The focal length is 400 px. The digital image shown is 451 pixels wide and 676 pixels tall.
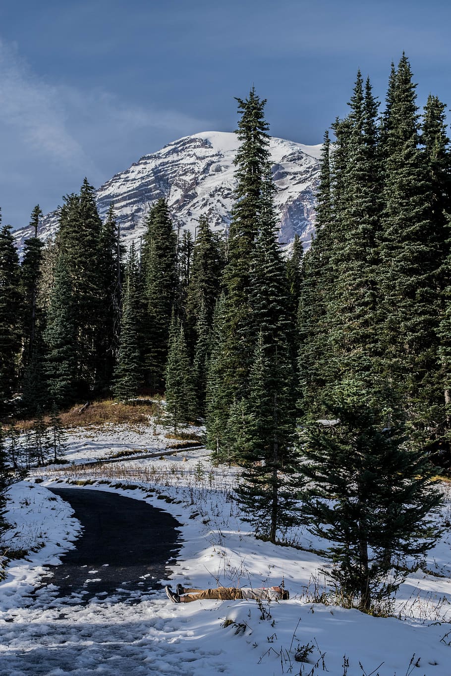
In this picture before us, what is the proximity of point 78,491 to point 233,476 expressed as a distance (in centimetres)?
801

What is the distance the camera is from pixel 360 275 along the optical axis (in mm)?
26250

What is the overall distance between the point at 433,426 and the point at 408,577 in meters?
16.3

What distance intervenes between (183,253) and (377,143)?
151 ft

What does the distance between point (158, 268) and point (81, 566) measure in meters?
50.0

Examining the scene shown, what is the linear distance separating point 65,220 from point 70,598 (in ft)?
194

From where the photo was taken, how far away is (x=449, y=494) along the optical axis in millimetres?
18219

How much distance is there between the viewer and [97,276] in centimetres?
5088

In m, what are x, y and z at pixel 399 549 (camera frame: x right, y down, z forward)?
(2.47, 3.01, 5.73)

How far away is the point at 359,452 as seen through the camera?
6090 mm

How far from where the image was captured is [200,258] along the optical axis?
5478 cm

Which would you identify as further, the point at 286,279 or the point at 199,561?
the point at 286,279

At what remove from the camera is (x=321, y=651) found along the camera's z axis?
13.6ft

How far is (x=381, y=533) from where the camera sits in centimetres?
556

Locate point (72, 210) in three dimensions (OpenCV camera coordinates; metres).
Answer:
(-20.39, -16.99, 53.75)

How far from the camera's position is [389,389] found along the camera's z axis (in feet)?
39.4

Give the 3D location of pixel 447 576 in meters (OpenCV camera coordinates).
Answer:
(5.79, 6.24, 10.52)

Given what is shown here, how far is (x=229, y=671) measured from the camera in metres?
3.97

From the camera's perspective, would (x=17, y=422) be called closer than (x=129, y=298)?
Yes

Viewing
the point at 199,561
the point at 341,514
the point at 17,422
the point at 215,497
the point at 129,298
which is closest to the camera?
the point at 341,514

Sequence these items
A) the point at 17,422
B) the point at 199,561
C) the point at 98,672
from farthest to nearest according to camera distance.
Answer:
1. the point at 17,422
2. the point at 199,561
3. the point at 98,672

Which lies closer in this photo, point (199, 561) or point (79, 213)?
point (199, 561)

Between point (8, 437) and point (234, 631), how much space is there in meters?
33.4
